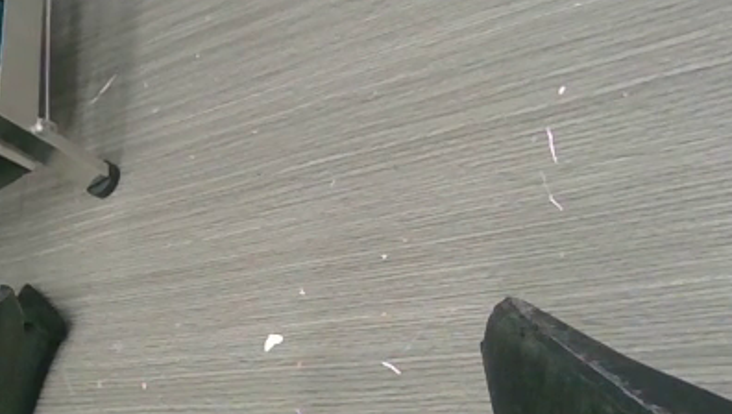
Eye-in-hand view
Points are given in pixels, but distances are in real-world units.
A straight line from point column 85, row 215 to point column 322, row 200 would be 7 inches long.
Of point column 85, row 215 and point column 322, row 200, the one in front from the camera's view is point column 322, row 200.
The z-distance from the camera to point column 259, row 267 is 16 inches.
The actual distance between point column 350, row 294 and point column 259, row 267 is close to 2 inches.
The direct distance between point column 610, row 235 and point column 657, row 6 works out to 4 inches.
The camera is separated from point column 307, row 407 by 14 inches.
The photo places point column 610, row 235 at a depth of 12 inches.
